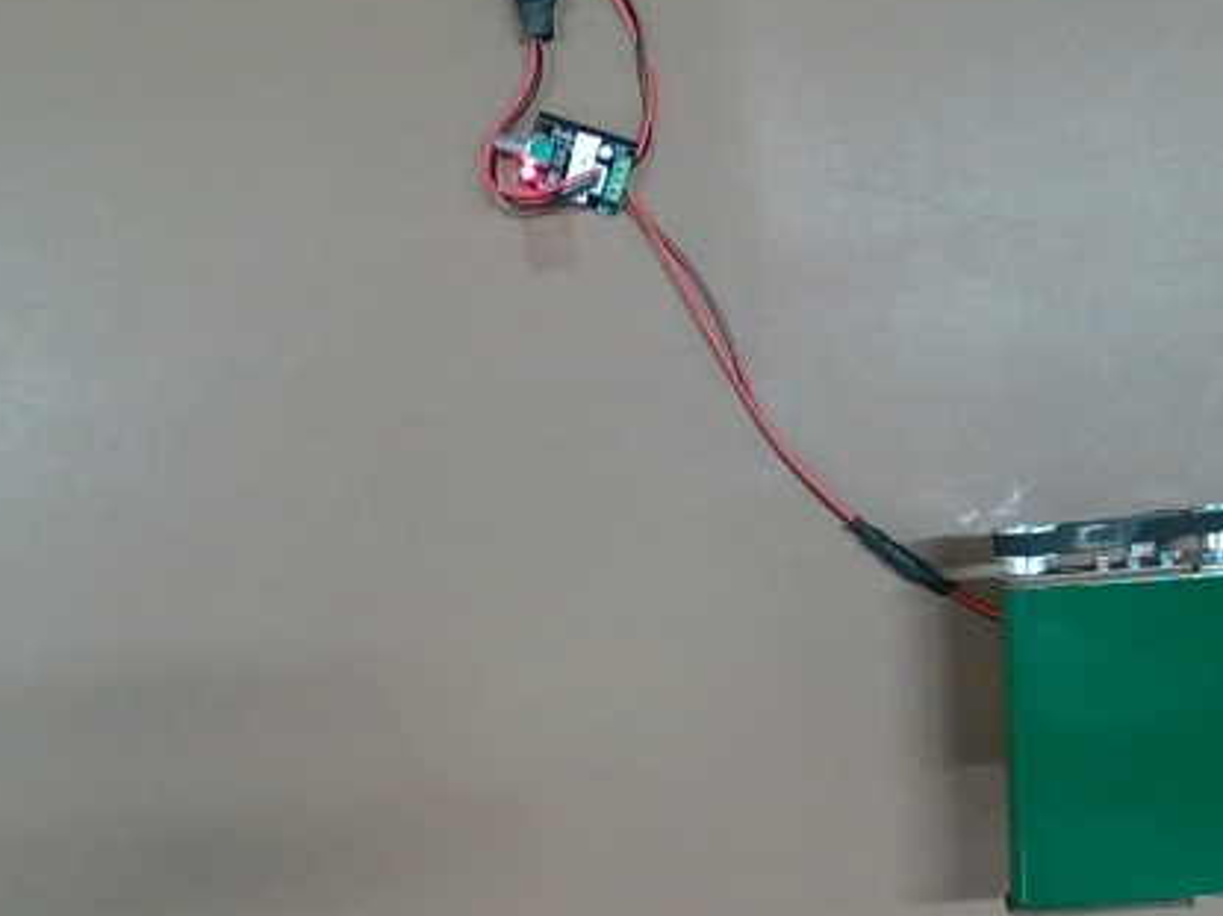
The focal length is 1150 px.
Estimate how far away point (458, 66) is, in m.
0.532
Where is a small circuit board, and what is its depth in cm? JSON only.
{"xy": [570, 151], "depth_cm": 53.1}
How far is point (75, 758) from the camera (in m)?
0.580
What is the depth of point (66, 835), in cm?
58.5
